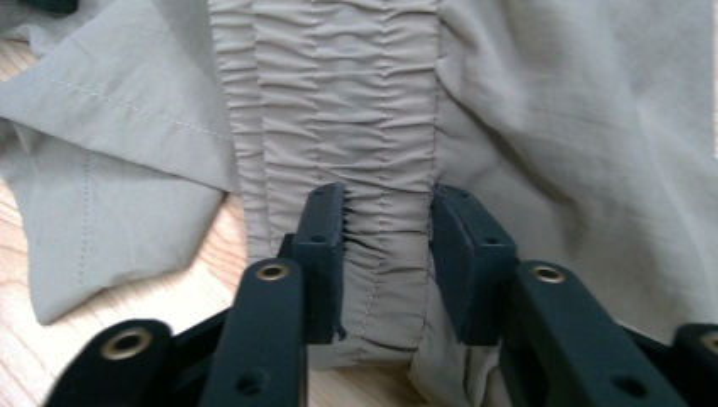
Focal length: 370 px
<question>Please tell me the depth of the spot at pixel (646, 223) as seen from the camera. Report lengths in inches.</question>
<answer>3.7in.</answer>
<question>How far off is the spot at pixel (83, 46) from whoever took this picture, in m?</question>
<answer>0.141m.</answer>
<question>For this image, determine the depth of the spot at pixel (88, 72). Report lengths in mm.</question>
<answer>139mm.</answer>
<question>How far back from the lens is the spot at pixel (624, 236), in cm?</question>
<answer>9.4cm.</answer>
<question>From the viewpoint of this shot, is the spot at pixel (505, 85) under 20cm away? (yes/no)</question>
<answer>Yes.</answer>
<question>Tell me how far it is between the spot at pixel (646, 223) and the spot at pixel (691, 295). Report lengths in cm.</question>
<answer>2.0cm.</answer>
